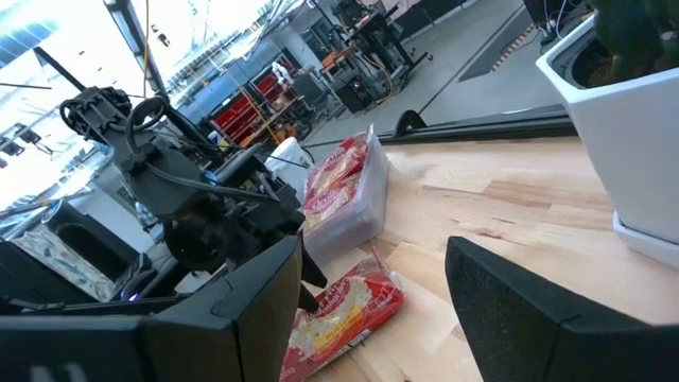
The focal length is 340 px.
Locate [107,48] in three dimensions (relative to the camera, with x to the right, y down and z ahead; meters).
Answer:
(-2.403, -1.479, 3.424)

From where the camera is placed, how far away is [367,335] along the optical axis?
1.060 ft

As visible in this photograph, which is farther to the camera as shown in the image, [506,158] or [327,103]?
[327,103]

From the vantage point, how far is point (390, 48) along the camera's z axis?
424.8 centimetres

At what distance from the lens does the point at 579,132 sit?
179 mm

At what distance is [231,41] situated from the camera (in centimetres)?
427.7

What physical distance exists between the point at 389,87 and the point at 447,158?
13.055 feet

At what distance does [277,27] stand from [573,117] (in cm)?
486.7

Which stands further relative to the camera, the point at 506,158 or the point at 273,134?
the point at 273,134

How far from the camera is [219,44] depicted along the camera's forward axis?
13.816 feet

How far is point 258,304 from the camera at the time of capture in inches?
2.83

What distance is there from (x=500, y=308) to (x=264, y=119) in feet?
15.105

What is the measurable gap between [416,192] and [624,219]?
281mm

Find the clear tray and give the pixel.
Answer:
(361, 207)

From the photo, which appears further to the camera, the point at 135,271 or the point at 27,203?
the point at 27,203

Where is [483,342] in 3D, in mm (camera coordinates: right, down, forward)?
(33, 35, 78)

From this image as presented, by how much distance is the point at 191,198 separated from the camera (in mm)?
313

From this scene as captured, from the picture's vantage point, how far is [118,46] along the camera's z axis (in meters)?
3.462
